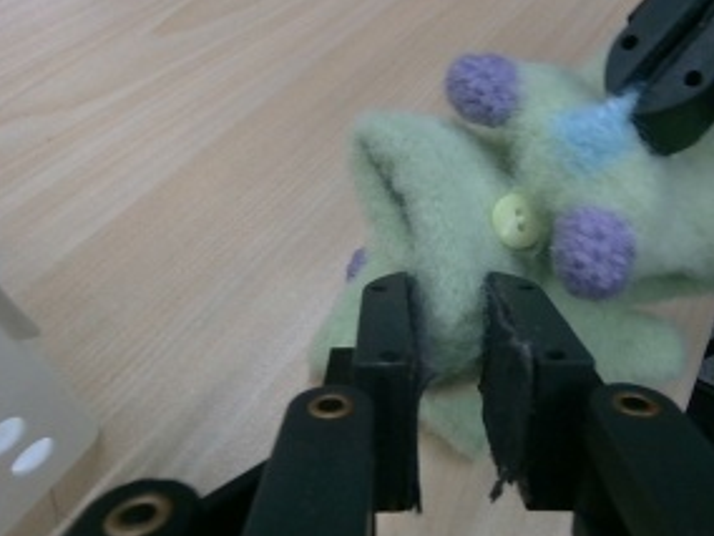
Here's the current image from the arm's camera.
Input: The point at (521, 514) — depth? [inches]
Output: 5.6
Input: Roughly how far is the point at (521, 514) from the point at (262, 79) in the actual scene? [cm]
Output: 19.3
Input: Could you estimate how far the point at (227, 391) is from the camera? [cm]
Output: 15.9
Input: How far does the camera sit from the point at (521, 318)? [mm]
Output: 80
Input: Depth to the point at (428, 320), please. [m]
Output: 0.094
